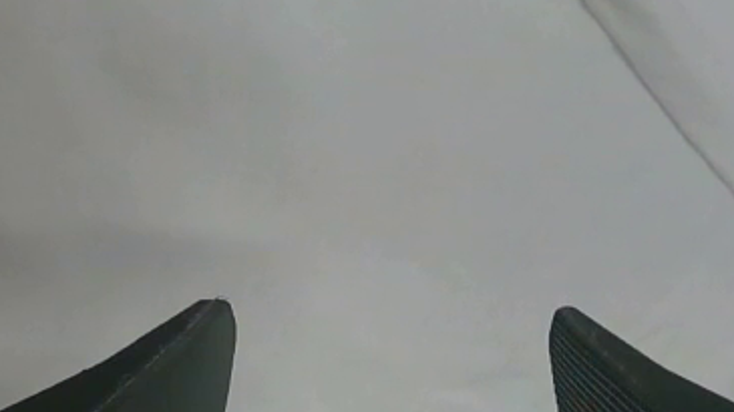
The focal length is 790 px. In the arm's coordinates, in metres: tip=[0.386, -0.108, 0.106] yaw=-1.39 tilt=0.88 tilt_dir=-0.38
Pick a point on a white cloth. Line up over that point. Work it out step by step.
White cloth: pixel (188, 29)
Spot straight below the gripper: (222, 246)
Error right in the picture ≈ -0.009 m
Error up in the picture ≈ 0.059 m
Picture right, in the arm's axes = (cos(yaw), sin(yaw)) = (cos(-1.39), sin(-1.39)) = (0.180, -0.984)
Picture up, in the arm's axes = (-sin(yaw), cos(yaw)) = (0.984, 0.180)
Move = error right × picture right + error up × picture up = -0.009 × (0.180, -0.984) + 0.059 × (0.984, 0.180) = (0.056, 0.019) m
Goal = tip + move = (0.386, -0.108) + (0.056, 0.019) = (0.442, -0.089) m
Distance to move = √(0.056² + 0.019²) = 0.059 m
Lined up before the move (within 0.02 m)? 0.059 ≥ 0.02, so no
